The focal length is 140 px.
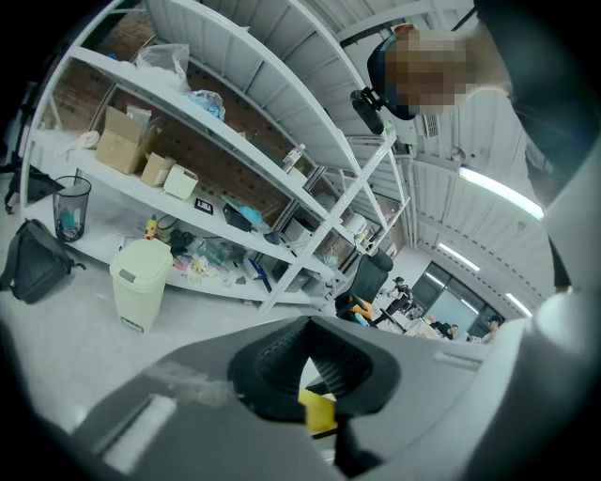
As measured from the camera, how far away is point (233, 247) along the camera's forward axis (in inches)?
45.72

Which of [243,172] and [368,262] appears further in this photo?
[368,262]

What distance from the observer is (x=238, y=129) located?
89.9 cm

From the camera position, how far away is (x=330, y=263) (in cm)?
151.2

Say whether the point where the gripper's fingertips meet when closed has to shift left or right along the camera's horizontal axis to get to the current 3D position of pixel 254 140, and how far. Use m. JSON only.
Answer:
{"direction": "left", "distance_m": 0.255}

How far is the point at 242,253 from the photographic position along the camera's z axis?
4.231 ft

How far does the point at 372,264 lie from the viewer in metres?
1.431

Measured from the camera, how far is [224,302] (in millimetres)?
1006

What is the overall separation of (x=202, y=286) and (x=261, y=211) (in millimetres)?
888

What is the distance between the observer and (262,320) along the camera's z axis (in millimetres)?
1100

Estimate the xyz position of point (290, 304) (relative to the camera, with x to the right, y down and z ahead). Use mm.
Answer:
(-167, 689, 1518)

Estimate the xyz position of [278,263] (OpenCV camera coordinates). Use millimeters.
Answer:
(-287, 210, 1482)

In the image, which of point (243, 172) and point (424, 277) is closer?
point (243, 172)

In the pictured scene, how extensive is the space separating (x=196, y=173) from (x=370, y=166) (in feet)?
4.559

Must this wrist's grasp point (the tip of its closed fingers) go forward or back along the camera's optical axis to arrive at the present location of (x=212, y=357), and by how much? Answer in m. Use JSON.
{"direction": "back", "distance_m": 0.057}

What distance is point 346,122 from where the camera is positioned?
1.031 m

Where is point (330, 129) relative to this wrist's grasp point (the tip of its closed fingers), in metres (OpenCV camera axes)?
(0.131, -0.703, 0.555)

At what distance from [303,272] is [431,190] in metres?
2.778

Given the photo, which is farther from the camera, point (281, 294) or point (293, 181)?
point (281, 294)

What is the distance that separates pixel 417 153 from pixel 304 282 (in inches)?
97.18

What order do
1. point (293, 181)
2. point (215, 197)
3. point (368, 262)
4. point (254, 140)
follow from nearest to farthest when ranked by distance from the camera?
1. point (254, 140)
2. point (293, 181)
3. point (215, 197)
4. point (368, 262)

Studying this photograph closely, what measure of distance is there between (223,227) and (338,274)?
1408mm

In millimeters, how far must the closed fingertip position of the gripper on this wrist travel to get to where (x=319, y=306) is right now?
1868

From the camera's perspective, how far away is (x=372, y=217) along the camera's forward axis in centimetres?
169.7

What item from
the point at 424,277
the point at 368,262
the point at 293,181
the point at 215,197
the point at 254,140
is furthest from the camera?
the point at 424,277

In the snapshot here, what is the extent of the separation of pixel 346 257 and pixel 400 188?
1.571 metres

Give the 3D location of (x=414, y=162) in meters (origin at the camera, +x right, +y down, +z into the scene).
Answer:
(1.618, -1.203, 1.619)
